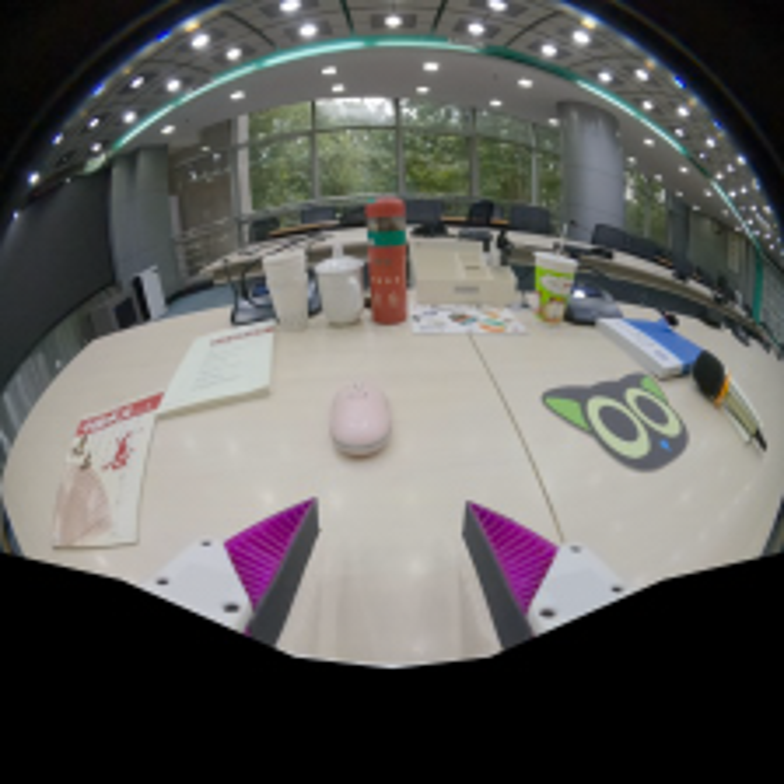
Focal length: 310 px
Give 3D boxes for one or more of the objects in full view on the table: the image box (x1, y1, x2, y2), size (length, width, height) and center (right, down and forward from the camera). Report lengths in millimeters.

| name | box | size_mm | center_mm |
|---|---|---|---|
| pink computer mouse | [329, 382, 392, 455] | [79, 59, 29] | [-29, 31, 302] |

